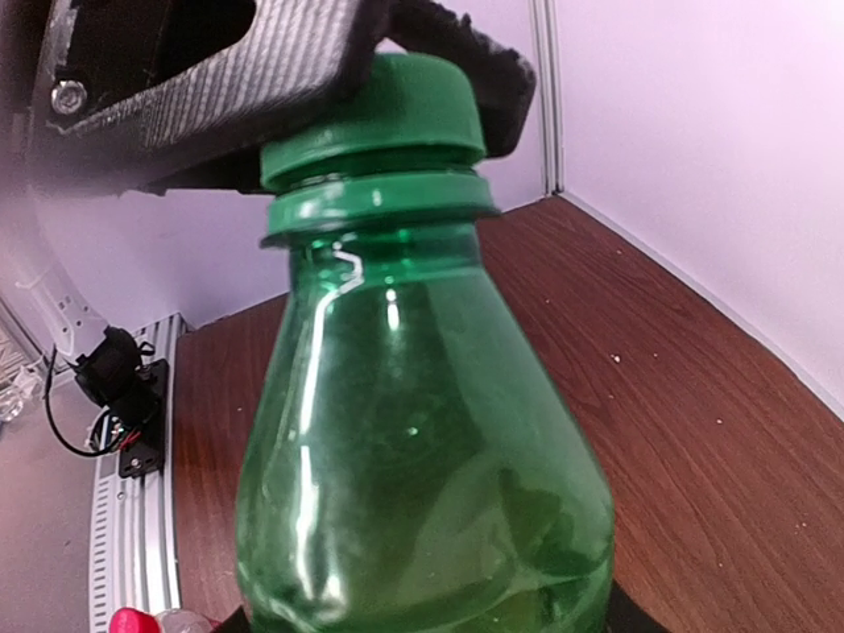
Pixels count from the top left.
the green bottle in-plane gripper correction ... Left 0.2 centimetres and up 4.7 centimetres.
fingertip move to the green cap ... Left 0.5 centimetres, up 8.4 centimetres and back 0.4 centimetres.
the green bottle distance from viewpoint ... 5.0 centimetres.
